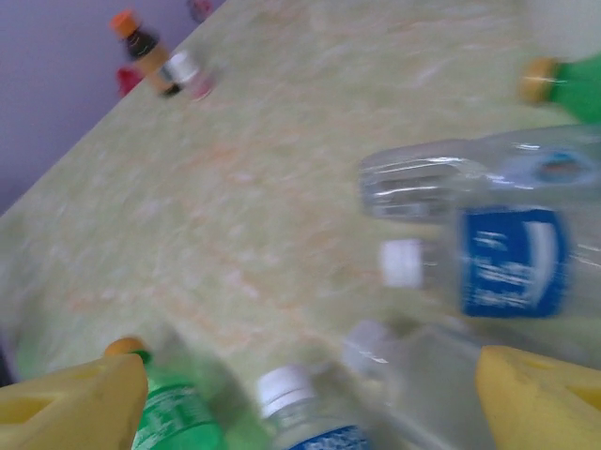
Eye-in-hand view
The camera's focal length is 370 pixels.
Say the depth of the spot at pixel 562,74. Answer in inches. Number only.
9.5
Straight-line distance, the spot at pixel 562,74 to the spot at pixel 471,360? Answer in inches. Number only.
8.0
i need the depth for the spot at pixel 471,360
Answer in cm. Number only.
16.8
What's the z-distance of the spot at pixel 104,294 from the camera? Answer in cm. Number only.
34.5
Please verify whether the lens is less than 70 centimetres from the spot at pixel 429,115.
yes
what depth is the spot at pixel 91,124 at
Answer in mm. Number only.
580
